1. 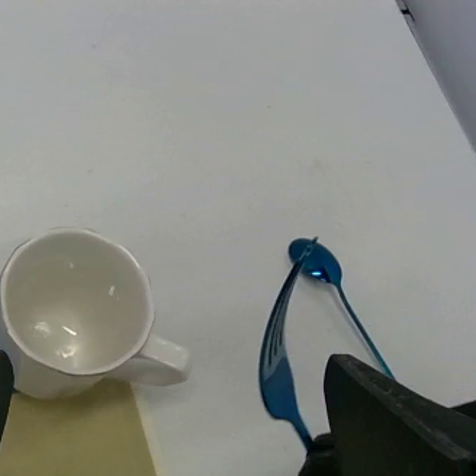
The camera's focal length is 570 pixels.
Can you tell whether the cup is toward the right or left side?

Left.

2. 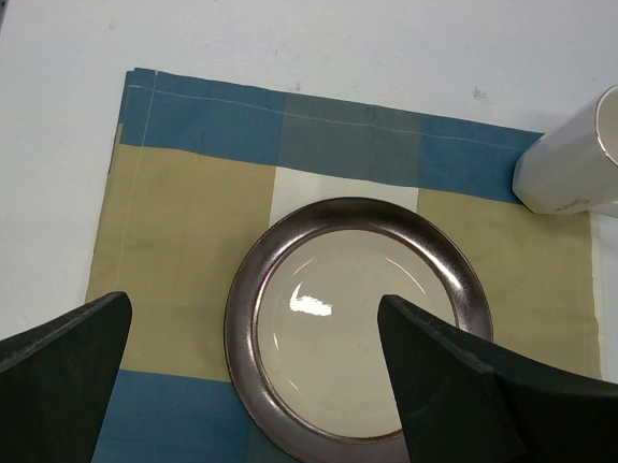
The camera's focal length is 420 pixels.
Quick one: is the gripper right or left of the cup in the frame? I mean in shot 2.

Left.

